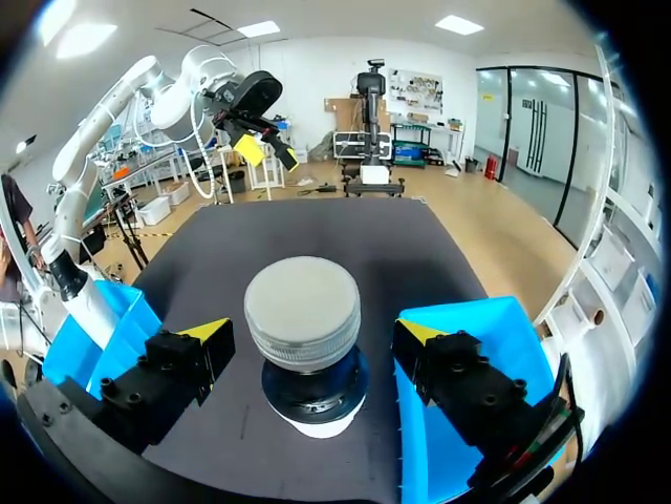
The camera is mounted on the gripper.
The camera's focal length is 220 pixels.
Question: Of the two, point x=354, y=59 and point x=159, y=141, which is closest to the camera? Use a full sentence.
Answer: Between point x=354, y=59 and point x=159, y=141, the one more in the foreground is point x=354, y=59.

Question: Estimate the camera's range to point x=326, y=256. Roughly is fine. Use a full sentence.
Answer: The z-distance from the camera to point x=326, y=256 is 40 cm.

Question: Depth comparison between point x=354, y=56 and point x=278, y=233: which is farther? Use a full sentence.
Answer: Given point x=354, y=56 and point x=278, y=233, the farther one from the lens is point x=354, y=56.

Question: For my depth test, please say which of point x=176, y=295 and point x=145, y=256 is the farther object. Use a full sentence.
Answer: Of point x=176, y=295 and point x=145, y=256, the camera is farther from point x=145, y=256.

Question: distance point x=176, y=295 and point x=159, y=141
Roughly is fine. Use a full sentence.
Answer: Between point x=176, y=295 and point x=159, y=141, the distance is 503 cm.

